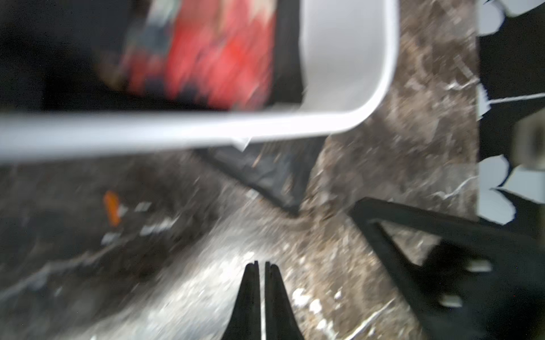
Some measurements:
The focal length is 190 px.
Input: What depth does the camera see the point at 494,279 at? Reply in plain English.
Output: The point at 494,279 sits about 8.4cm away.
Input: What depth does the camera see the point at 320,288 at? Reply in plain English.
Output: The point at 320,288 sits about 16.7cm away.
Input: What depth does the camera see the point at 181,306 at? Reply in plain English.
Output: The point at 181,306 sits about 11.1cm away.
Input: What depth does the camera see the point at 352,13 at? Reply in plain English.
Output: The point at 352,13 sits about 10.8cm away.
